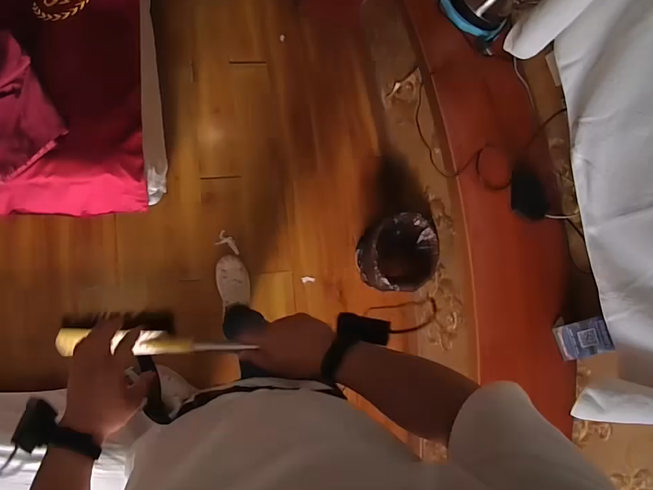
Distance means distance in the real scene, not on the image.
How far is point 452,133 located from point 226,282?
0.836m

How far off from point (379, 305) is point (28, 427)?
4.105ft

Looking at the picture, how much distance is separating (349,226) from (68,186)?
0.974 m

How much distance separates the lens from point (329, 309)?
1.488m

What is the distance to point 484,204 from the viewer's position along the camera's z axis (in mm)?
840

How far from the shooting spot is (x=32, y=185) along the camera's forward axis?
0.878 m

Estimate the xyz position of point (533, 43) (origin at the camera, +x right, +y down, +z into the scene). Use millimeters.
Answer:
(446, -374, 708)

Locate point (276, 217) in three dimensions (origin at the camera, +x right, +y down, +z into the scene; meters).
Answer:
(-0.179, -0.097, 1.480)

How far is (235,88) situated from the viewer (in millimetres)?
1482

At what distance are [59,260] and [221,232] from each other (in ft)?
1.899

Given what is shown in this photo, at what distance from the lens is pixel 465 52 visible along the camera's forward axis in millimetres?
880

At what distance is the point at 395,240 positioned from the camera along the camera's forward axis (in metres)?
1.411

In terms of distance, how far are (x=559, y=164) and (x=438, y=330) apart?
0.718 m

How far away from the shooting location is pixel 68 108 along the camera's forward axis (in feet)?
2.809

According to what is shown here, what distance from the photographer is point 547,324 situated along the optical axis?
85.7 cm

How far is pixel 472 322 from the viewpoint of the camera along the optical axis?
797 millimetres

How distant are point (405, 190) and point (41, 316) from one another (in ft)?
4.445

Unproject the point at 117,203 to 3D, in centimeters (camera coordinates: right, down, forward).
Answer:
(-56.5, -10.6, 103.7)
